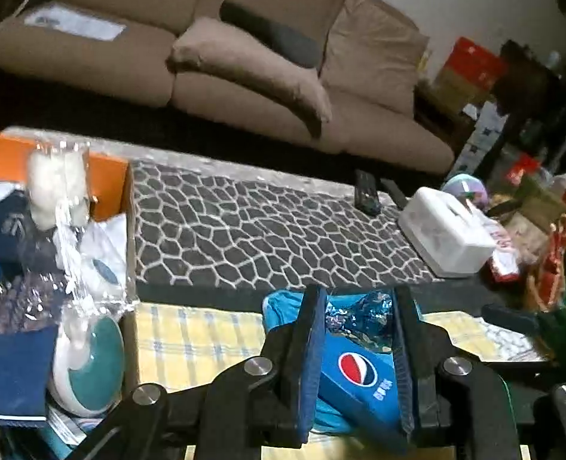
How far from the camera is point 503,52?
2192mm

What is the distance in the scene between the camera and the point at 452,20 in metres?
1.932

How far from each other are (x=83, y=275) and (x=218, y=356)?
0.153 metres

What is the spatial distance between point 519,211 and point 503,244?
0.166m

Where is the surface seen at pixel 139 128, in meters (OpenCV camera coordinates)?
(-0.430, -0.283, 0.999)

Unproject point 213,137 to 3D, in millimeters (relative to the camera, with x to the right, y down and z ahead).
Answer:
(-217, -274, 1090)

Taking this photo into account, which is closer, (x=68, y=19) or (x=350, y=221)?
(x=350, y=221)

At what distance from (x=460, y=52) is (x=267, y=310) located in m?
2.381

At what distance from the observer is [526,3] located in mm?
1958

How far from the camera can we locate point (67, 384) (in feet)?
0.594

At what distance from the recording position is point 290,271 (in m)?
0.482

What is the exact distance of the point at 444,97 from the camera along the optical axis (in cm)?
210.8

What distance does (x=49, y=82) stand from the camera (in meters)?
0.800

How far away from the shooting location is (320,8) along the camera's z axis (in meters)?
1.474

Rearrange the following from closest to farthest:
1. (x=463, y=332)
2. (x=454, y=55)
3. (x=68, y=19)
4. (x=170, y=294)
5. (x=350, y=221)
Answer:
(x=170, y=294) → (x=463, y=332) → (x=350, y=221) → (x=68, y=19) → (x=454, y=55)

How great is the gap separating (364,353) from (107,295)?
0.817 ft

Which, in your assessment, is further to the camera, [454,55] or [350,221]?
[454,55]
